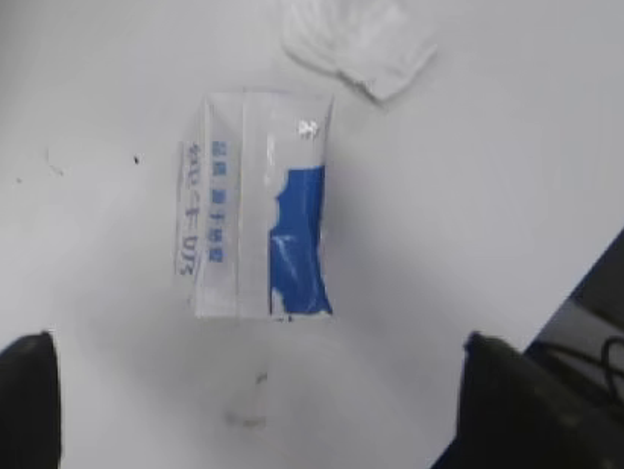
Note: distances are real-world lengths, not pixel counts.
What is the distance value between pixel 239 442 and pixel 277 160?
5.43 inches

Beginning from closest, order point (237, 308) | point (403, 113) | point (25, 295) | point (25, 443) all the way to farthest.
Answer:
1. point (25, 443)
2. point (237, 308)
3. point (25, 295)
4. point (403, 113)

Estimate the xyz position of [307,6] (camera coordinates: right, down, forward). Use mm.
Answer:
(-2, -98, 315)

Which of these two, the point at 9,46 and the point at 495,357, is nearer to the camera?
the point at 495,357

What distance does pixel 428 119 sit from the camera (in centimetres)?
32.5

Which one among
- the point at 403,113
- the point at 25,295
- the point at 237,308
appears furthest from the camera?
the point at 403,113

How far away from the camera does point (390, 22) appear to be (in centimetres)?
32.2

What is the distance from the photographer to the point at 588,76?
13.47 inches

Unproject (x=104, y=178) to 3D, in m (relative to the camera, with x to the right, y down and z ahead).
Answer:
(-0.084, -0.023, 0.295)

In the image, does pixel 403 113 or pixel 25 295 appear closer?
pixel 25 295

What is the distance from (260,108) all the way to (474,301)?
15.3cm

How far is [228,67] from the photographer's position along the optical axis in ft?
1.008

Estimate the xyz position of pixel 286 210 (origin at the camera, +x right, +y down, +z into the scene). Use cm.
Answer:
(-0.8, -0.7, 21.8)

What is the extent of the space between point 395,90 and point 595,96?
93 mm

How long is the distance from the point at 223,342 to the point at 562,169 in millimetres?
166

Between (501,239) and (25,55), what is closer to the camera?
(25,55)

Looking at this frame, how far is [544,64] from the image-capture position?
0.338 m

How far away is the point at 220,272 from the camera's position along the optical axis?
0.727ft

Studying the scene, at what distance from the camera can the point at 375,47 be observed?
1.047 ft

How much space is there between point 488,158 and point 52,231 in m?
0.187

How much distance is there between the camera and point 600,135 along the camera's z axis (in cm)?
34.2

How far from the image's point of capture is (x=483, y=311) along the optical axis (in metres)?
0.327

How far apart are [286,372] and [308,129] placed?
12.7 centimetres
